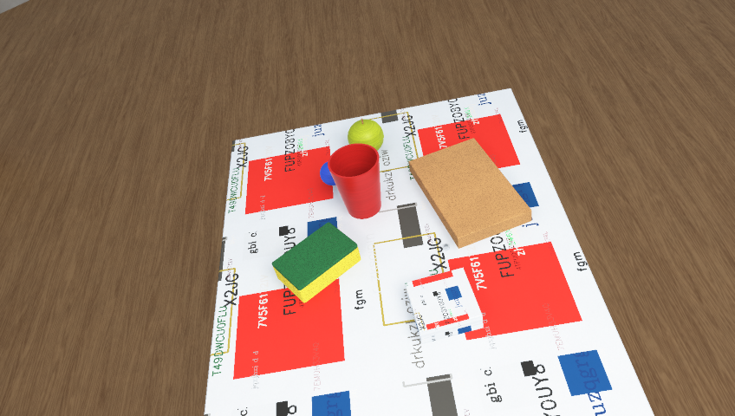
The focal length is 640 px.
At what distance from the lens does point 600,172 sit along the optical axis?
2.01 metres

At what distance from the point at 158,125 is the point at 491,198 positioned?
2001mm

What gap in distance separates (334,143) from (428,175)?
0.21 meters

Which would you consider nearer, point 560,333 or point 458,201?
point 560,333

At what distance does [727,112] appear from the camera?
83.03 inches

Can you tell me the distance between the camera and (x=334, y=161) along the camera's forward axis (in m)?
0.95

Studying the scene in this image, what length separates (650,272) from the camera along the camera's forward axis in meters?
1.72

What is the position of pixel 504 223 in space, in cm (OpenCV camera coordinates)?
(19.1, 2.1, 89.9)

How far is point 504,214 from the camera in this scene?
2.964ft

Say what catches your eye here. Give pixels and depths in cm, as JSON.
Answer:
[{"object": "box", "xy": [444, 305], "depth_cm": 80.5}, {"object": "cup", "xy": [359, 187], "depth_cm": 91.8}, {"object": "sponge", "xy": [316, 262], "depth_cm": 88.3}]

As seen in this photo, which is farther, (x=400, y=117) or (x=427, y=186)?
(x=400, y=117)

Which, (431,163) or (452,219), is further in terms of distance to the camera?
(431,163)

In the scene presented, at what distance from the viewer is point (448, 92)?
2441 mm

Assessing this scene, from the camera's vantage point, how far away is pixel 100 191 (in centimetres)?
236.6

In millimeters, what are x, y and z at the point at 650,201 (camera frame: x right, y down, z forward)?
(836, -19, 1895)

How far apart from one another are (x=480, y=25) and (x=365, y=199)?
79.29 inches

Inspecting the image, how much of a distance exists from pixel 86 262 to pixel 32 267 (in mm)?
193

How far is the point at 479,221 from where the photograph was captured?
902mm
